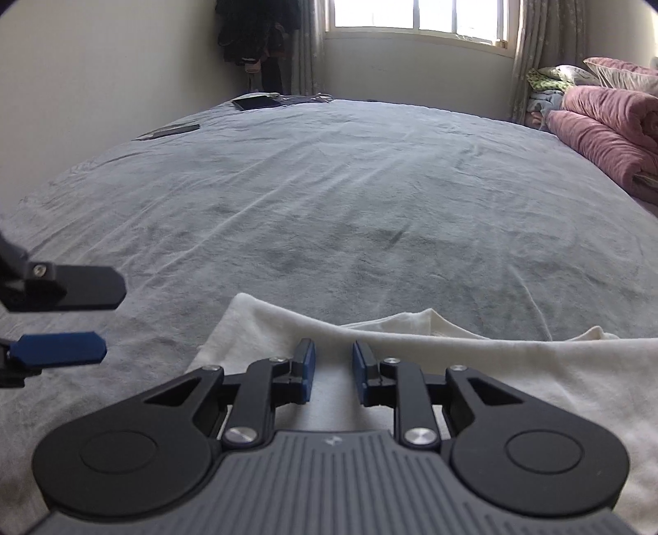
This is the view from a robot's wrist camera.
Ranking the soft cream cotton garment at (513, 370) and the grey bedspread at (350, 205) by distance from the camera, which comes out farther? the grey bedspread
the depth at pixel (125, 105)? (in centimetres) approx. 119.7 cm
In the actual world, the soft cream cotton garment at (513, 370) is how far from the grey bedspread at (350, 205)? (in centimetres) approx. 24.4 cm
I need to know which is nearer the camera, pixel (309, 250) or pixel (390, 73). pixel (309, 250)
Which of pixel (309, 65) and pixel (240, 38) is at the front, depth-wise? pixel (240, 38)
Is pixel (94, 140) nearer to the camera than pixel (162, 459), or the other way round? pixel (162, 459)
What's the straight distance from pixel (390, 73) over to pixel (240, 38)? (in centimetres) approx. 113.5 cm
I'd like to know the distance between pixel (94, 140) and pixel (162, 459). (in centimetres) approx. 172.6 cm
